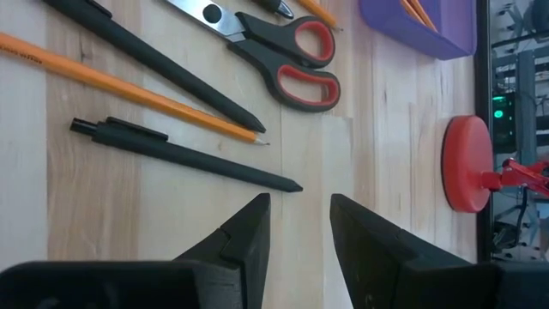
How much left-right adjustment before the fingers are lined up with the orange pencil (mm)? 83 millimetres to the left.
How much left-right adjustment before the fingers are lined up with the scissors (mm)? 6 millimetres to the left.
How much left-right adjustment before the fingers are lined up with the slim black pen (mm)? 60 millimetres to the left.
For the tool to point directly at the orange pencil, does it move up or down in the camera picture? Up.
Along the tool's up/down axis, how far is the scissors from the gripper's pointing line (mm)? 51 millimetres up.
